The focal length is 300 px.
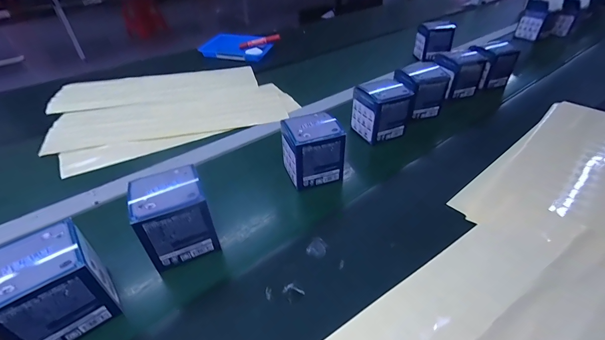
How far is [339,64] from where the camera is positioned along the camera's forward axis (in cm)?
130.0

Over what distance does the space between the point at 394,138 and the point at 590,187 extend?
622mm

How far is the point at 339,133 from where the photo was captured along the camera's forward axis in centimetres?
45.2

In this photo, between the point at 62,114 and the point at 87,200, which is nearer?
the point at 87,200

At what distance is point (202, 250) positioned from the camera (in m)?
0.38

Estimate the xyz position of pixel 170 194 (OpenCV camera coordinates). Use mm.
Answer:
(-154, 29, 343)

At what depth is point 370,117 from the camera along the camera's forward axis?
1.840ft

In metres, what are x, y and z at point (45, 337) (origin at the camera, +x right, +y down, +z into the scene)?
(-0.251, 0.164, 0.284)

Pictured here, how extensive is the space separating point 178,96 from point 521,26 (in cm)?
117.9

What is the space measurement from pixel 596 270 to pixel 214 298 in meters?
0.45

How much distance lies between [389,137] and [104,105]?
64.5 cm

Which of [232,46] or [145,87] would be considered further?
[232,46]

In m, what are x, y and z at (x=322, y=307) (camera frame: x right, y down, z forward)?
(0.023, 0.156, 0.333)

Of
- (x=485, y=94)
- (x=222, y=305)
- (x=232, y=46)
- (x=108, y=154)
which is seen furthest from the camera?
(x=232, y=46)

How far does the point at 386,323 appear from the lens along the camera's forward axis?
1.001ft

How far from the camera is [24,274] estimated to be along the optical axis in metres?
0.27

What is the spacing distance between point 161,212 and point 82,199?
243mm

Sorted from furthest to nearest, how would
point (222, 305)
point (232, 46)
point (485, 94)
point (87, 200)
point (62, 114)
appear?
1. point (232, 46)
2. point (485, 94)
3. point (62, 114)
4. point (87, 200)
5. point (222, 305)

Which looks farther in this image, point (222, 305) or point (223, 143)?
point (223, 143)

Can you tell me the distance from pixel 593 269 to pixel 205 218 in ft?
1.52

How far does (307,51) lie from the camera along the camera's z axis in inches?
57.80

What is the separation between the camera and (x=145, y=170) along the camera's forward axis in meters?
0.52

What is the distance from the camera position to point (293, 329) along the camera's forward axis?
1.058 feet
